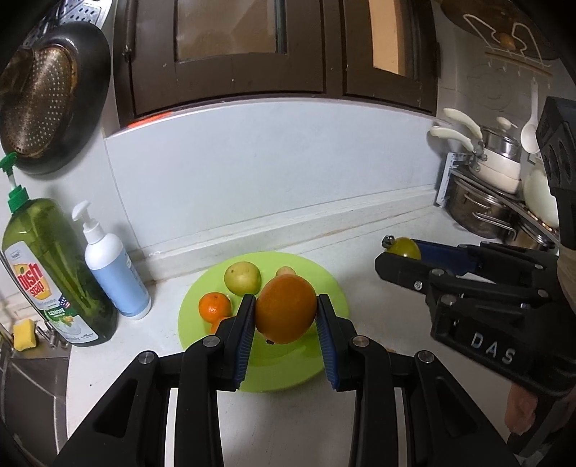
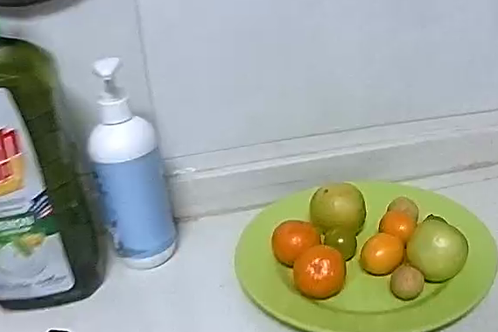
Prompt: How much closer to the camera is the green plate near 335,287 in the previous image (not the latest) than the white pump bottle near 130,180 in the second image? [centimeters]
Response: 13.2

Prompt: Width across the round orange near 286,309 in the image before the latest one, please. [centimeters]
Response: 3.1

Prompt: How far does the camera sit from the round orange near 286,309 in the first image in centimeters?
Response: 10.1

